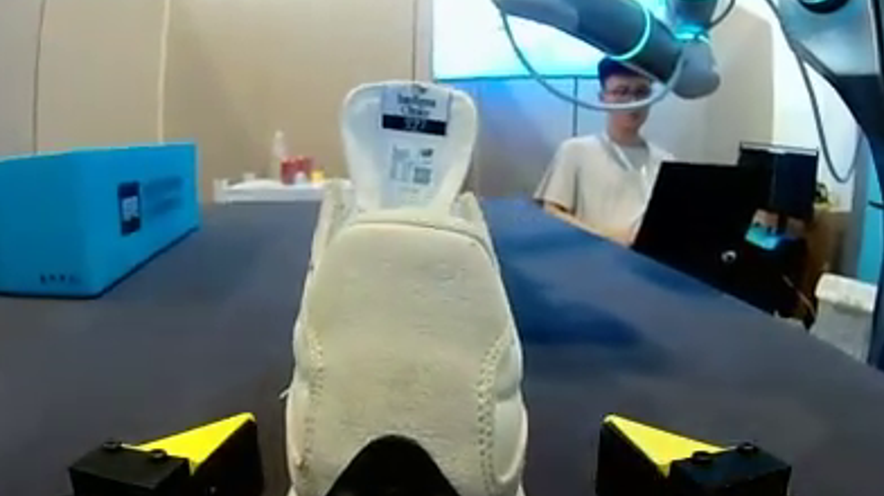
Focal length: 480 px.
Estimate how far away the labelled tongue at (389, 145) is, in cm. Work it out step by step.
Physical size: about 6.9 cm
Edges: (342, 144), (473, 147)
Size in pixels = sqrt((473 - 342)^2 + (147 - 144)^2) = 131 px
Depth = focal length * physical size / size in pixels = 480 * 6.9 / 131 = 25.3 cm
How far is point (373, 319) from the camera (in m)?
0.103
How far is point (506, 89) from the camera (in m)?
2.097
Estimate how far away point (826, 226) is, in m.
1.955
